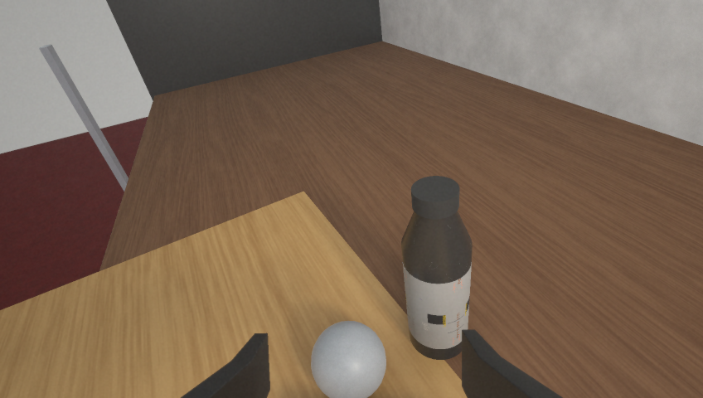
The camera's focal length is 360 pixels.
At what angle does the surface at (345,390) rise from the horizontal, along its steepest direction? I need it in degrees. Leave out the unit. 75
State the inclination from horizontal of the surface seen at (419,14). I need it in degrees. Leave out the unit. 90
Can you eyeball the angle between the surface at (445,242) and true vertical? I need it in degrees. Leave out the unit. 21
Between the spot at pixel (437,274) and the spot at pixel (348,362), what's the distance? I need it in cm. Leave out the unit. 8.6
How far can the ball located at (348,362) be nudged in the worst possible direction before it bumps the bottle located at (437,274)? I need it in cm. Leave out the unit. 2.9
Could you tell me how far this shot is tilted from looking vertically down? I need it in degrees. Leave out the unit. 56
